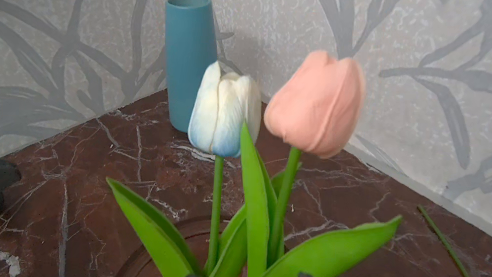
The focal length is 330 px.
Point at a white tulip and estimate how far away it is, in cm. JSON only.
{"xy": [228, 96], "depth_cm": 16.4}
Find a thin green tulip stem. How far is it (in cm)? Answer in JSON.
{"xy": [281, 197], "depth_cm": 16.5}
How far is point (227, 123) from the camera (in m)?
0.16
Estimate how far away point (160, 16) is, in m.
0.76
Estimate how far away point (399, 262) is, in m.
0.41
